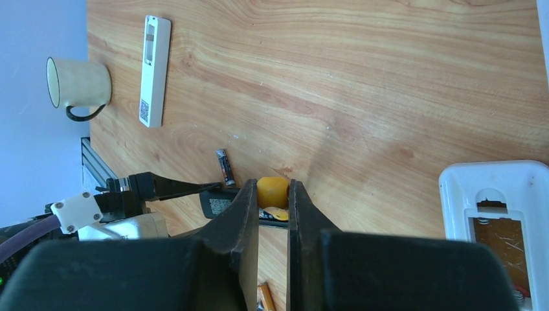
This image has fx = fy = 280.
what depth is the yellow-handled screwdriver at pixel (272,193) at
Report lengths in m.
Around 0.125 m.
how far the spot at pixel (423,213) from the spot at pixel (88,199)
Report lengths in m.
Around 0.206 m.
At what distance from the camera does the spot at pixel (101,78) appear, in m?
Around 0.518 m.
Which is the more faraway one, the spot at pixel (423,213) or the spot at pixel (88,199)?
The spot at pixel (423,213).
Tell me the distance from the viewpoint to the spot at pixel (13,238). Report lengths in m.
Around 0.166 m.
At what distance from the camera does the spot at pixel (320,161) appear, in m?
Around 0.233 m.
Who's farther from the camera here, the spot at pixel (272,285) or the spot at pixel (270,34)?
The spot at pixel (272,285).
